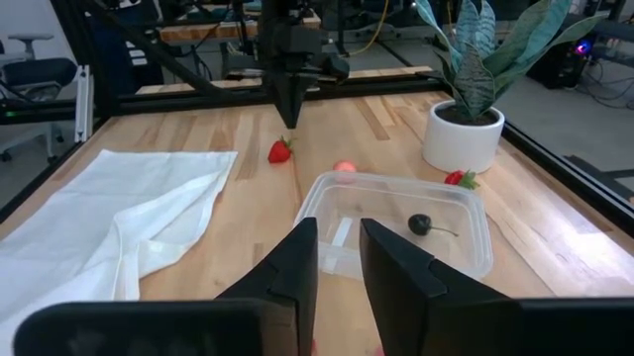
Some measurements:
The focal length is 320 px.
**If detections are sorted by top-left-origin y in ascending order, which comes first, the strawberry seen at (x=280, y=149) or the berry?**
The strawberry.

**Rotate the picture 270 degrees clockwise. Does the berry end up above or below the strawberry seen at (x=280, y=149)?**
Above.

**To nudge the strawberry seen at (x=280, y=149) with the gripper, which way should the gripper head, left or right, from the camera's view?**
Left.

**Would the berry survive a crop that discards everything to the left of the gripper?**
Yes.

